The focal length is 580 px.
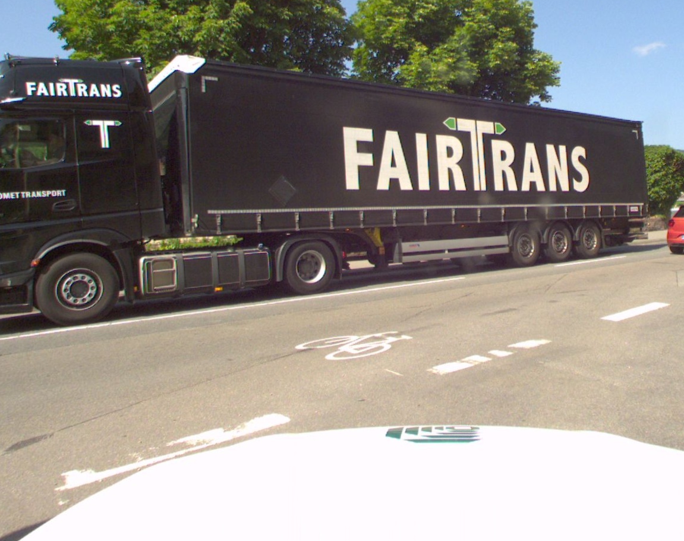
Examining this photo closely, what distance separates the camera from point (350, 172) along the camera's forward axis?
440 inches

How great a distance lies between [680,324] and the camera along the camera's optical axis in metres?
6.63

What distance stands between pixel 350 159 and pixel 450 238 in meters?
5.26

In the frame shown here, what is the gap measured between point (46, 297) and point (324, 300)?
3890 millimetres

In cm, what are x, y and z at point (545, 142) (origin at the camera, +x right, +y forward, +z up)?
(528, 1405, 324)

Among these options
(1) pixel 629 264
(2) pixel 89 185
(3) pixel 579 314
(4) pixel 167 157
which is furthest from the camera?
(1) pixel 629 264

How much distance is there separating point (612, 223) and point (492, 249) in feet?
18.1

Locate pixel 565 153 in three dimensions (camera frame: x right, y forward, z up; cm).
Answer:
(596, 1442, 304)

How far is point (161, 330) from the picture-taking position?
8004 mm

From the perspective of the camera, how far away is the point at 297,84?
1051cm

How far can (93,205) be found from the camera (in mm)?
8979

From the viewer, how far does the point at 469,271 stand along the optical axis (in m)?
13.4

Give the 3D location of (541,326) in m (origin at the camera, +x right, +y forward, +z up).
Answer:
(2.48, 6.96, -0.68)

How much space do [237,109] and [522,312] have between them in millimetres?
5766

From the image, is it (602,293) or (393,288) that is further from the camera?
(393,288)

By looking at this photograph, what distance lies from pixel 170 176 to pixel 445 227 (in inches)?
235

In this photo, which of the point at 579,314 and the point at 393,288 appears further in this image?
the point at 393,288

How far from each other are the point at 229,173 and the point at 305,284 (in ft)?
7.70

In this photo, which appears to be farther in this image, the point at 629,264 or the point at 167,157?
the point at 629,264

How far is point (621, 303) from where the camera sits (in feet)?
26.6

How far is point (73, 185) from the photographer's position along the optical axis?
8787 millimetres

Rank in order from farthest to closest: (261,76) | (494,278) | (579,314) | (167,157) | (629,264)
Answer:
(629,264)
(494,278)
(261,76)
(167,157)
(579,314)

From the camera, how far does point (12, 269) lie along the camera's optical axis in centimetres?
853
